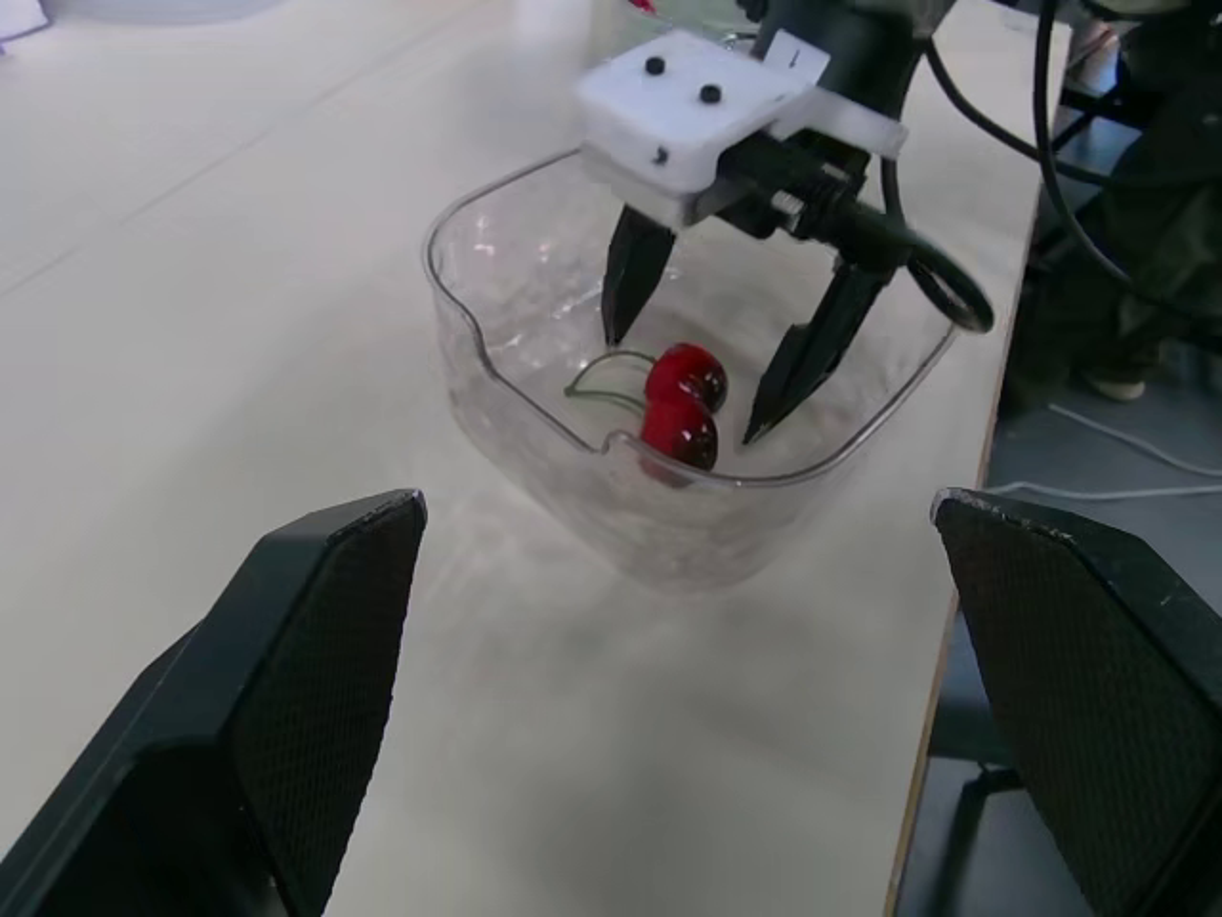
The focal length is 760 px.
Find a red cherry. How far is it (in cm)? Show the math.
Location: (690, 371)
Endpoints: (652, 369), (725, 382)
Apparent span = sqrt((725 - 652)^2 + (382 - 369)^2) = 74 px
Real span: about 2.9 cm
Distance = focal length * real span / apparent span = 760 * 2.9 / 74 = 29.8 cm
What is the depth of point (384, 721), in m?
0.084
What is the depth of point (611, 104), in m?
0.186
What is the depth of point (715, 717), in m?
0.228
